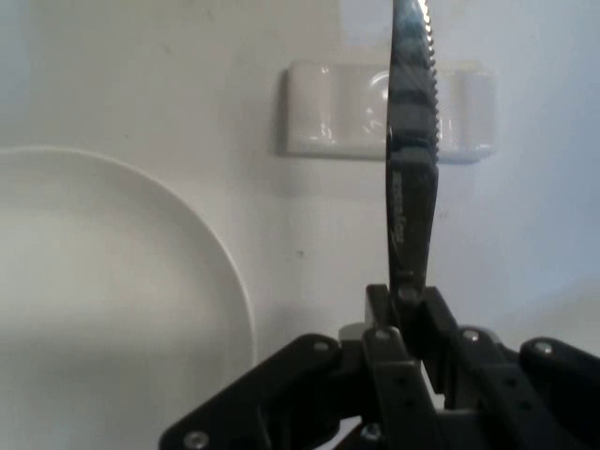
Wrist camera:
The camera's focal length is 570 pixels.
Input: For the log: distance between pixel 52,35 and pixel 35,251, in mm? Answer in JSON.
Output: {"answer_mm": 101}
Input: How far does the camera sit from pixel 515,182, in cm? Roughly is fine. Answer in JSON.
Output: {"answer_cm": 29}
